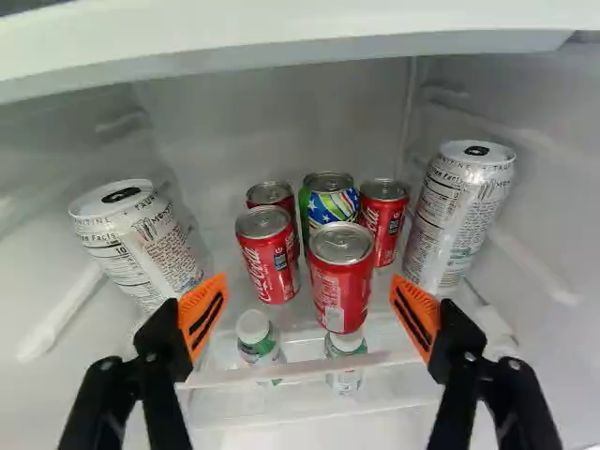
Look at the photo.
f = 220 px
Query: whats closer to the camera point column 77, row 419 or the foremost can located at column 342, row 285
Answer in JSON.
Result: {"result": "point column 77, row 419"}
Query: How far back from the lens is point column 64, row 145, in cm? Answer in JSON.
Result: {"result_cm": 18.9}
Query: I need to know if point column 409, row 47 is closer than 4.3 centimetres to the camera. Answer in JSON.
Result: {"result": false}
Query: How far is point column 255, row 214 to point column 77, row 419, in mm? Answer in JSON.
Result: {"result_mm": 179}
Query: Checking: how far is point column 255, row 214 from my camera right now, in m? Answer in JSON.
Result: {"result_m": 0.231}
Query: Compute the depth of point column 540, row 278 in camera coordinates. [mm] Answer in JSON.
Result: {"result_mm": 181}
